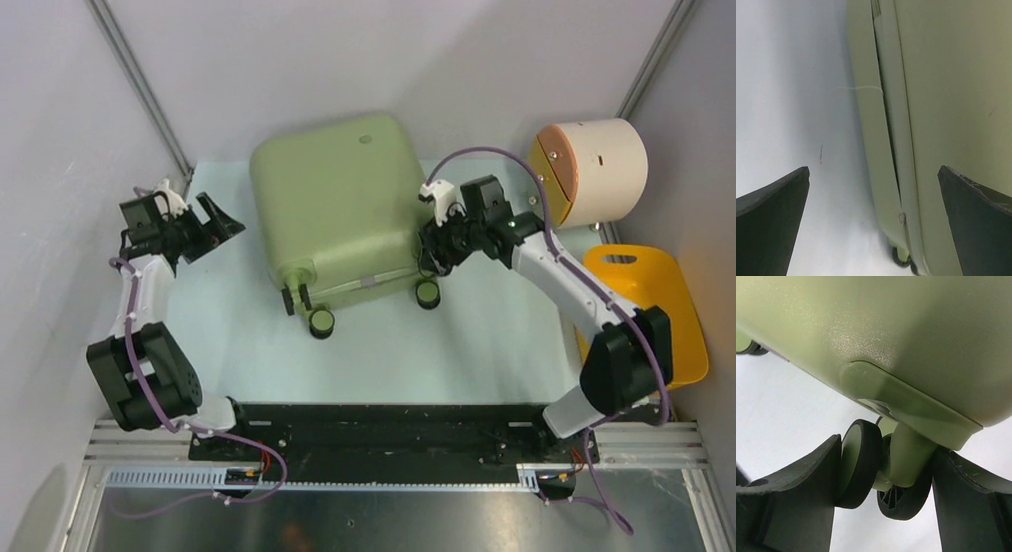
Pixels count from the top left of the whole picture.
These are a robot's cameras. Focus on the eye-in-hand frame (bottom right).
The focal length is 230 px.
How far left or right of the fingertips is the shell near <931, 333> in millimetres? right 17 mm
need to line the fingers up with the black-and-green caster wheel near <859, 460>, which way, left or right? left
